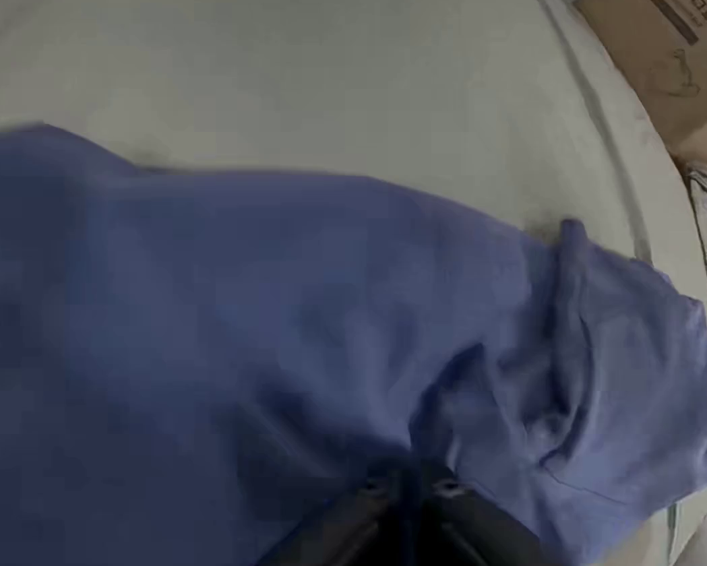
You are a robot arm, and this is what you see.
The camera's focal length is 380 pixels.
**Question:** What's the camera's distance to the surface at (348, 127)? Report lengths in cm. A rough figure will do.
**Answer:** Depth: 17 centimeters.

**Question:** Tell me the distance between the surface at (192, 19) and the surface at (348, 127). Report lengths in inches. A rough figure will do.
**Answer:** ~4 inches

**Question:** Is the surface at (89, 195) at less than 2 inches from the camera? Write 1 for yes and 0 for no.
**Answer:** 0

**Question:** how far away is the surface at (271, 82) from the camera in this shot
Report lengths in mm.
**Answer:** Its depth is about 158 millimeters.

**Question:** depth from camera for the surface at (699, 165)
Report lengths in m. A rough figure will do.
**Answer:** 0.55 meters from the camera.

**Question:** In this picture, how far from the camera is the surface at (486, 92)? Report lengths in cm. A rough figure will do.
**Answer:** 24 centimeters, roughly.

